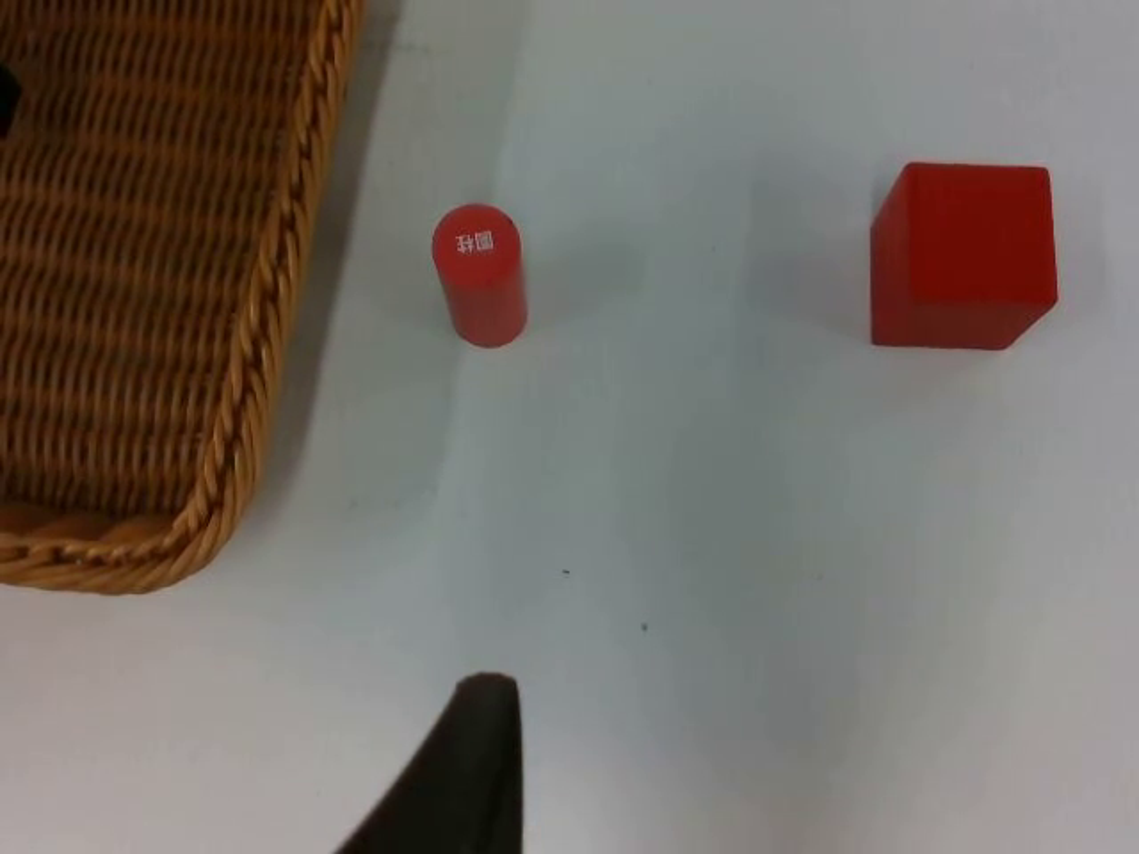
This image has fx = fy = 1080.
[request] Could you tell me whether the red cube would fit into a gap 10 cm wide?
[reply] yes
